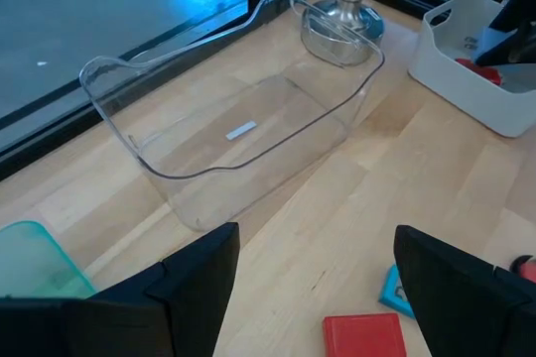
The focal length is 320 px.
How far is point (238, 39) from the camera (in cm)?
50.3
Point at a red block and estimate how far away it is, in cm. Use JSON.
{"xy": [360, 335], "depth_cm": 25.5}
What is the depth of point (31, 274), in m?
0.259
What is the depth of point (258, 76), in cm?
45.3
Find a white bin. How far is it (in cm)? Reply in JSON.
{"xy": [508, 107], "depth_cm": 38.7}
